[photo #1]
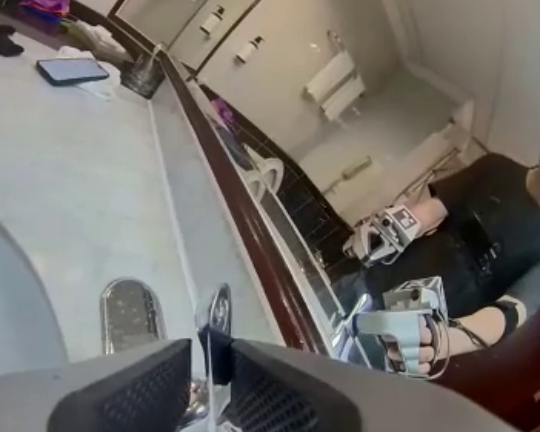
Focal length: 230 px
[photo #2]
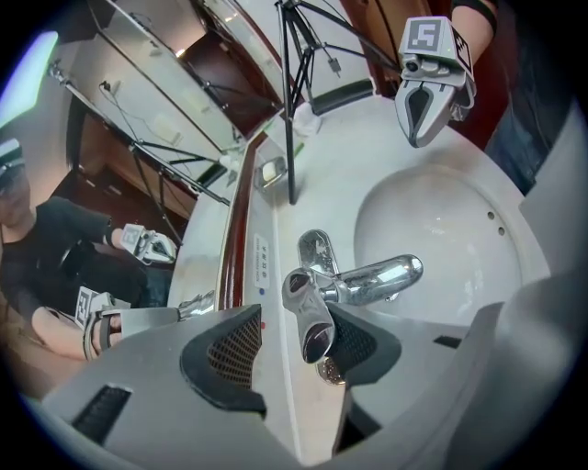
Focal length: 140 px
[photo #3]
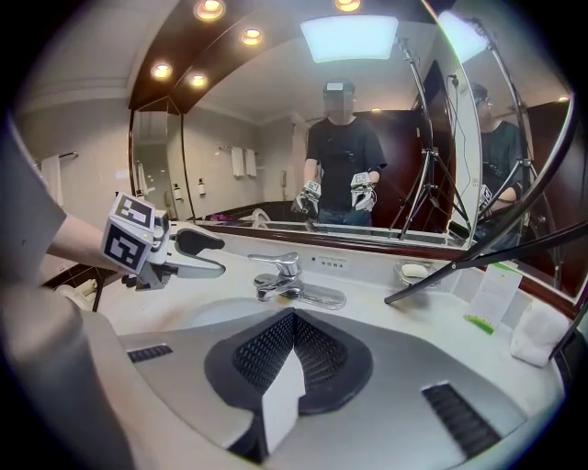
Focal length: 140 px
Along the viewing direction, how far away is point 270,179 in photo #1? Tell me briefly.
It's 1589 mm away.
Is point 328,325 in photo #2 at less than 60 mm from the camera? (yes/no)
no
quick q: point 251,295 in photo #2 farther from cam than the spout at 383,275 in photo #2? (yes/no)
yes
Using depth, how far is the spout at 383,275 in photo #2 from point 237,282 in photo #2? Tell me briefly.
Around 173 mm.
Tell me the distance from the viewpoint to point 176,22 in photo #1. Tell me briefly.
About 917 mm from the camera.
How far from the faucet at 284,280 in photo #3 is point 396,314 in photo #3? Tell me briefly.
My estimate is 263 mm.
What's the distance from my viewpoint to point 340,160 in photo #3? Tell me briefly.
Maybe 833 mm.
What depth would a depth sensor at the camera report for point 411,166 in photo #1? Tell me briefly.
Maybe 1656 mm.
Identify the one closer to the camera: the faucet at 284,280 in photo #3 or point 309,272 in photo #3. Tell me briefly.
The faucet at 284,280 in photo #3, by the look of it.
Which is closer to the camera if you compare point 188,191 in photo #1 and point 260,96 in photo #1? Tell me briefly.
Should be point 188,191 in photo #1.
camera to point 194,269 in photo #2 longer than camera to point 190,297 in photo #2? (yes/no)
yes
